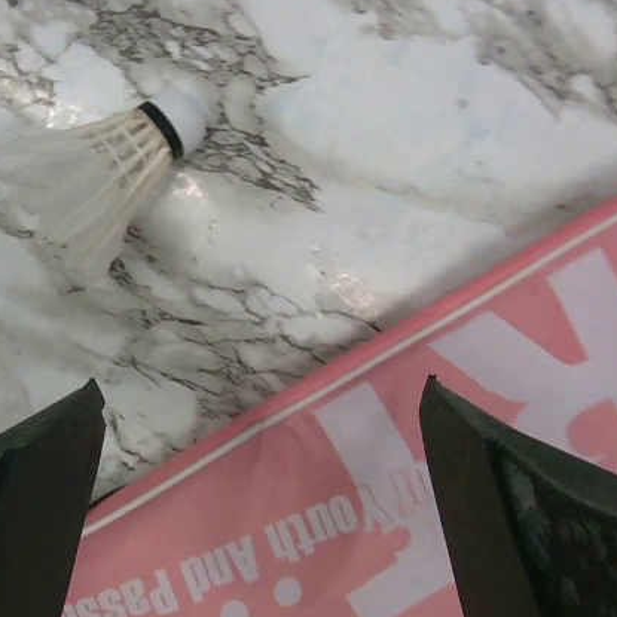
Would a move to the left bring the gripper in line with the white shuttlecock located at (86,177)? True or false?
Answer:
true
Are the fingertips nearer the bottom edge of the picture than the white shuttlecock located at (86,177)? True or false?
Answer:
true
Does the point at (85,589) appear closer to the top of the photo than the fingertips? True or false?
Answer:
false
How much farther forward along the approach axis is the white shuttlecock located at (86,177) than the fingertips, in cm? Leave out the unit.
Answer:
9.4
